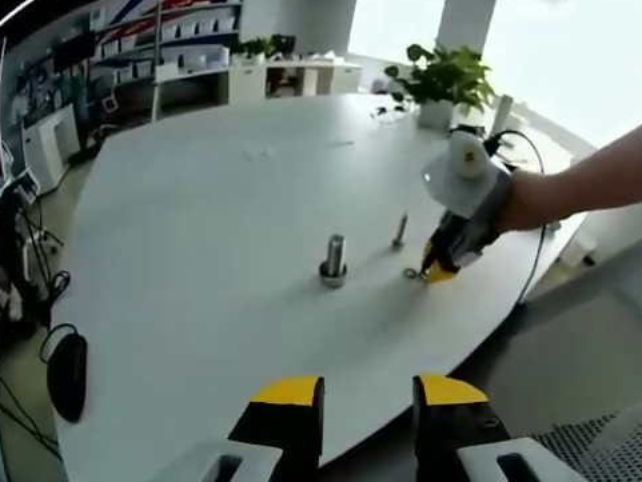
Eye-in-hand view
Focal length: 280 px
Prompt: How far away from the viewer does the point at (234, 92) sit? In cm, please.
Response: 254.4 cm.

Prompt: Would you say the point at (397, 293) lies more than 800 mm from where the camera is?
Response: Nope.

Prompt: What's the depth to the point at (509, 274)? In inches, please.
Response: 15.0 in.

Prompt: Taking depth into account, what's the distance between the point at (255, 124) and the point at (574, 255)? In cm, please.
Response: 225.3 cm.

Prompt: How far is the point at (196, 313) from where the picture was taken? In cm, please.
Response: 30.9 cm.

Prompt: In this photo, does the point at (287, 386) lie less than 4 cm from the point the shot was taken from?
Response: Nope.

